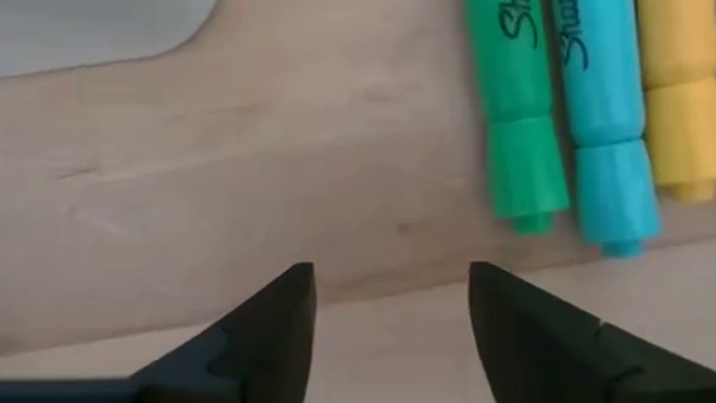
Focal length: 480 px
From this vantage point, how far off is the highlighters at pixel x=611, y=81 in millimeters? Digits only.
120

Could you check if the spot at pixel x=627, y=324 is closer to the camera than 74 mm? Yes or no?
No.

Checking: how far is the spot at pixel x=521, y=20 from my camera right now in millimeters? Digits only.
121

